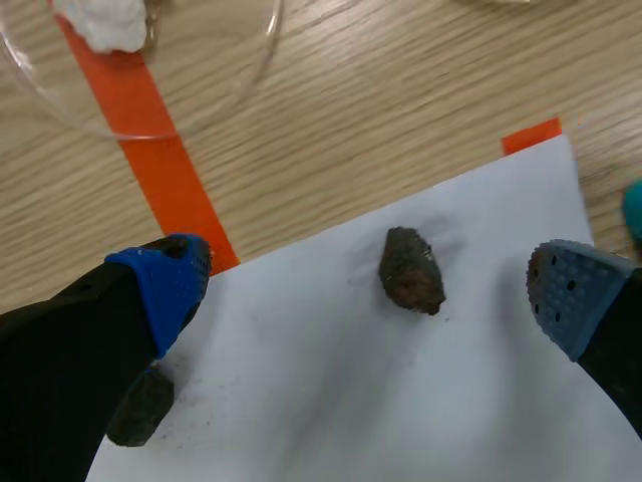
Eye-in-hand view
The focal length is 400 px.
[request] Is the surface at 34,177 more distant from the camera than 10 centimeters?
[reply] yes
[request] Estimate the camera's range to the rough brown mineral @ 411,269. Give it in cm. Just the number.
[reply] 12.0
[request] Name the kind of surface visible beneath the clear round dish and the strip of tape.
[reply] A light wood-grain tabletop
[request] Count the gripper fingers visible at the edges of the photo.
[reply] Two
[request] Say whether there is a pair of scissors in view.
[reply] No
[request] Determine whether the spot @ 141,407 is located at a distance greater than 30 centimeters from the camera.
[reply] no
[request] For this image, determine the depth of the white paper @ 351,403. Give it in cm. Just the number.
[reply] 14.9
